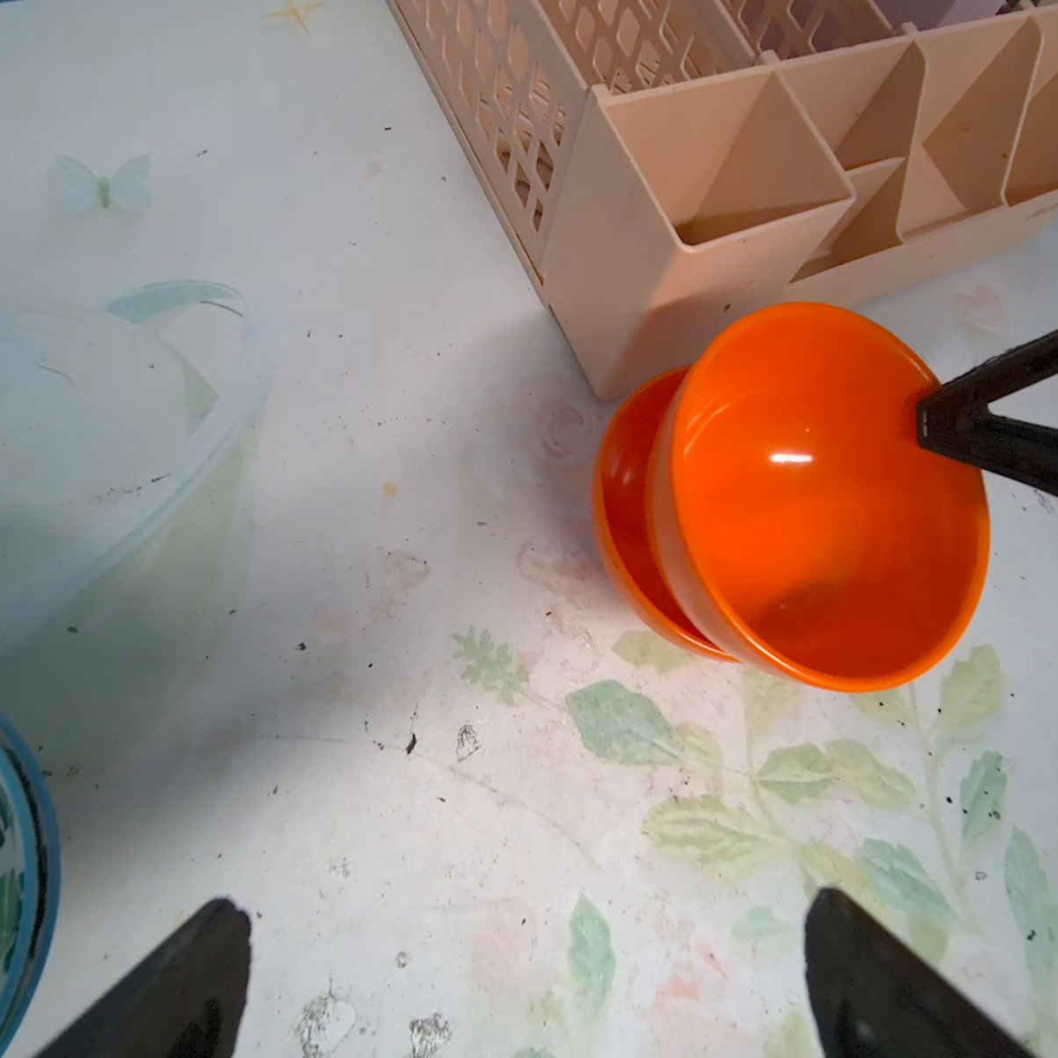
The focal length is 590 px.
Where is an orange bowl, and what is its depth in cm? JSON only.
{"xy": [821, 531], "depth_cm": 21.8}
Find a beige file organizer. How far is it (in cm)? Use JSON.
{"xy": [710, 178], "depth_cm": 25.3}
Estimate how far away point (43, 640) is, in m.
0.214
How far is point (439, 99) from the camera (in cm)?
32.1
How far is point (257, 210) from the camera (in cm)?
28.3
